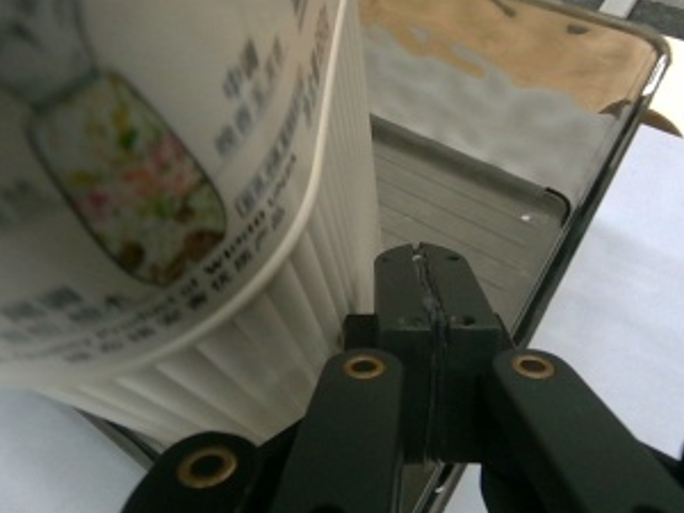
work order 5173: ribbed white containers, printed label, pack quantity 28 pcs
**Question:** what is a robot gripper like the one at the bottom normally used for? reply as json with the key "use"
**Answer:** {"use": "grasping and moving objects"}

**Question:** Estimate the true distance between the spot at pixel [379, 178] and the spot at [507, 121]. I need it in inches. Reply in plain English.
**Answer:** The estimated distance from the spot at [507, 121] to the spot at pixel [379, 178] is 2.2 inches.

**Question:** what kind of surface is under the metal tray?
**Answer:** a plain white surface

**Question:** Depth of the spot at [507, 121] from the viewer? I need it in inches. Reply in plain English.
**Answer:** The distance from the camera to the spot at [507, 121] is 7.1 inches.

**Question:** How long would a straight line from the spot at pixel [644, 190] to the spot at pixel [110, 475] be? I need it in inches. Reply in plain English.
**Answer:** The 3D distance between the spot at pixel [644, 190] and the spot at pixel [110, 475] comes to 8.6 inches.

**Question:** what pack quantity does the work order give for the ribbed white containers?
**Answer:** the work order gives a pack quantity of 28 pcs.

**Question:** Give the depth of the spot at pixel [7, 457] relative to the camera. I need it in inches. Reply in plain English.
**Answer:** In this image, the depth of the spot at pixel [7, 457] is roughly 6.6 inches.

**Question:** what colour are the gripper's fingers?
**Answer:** black, with brass-coloured rings

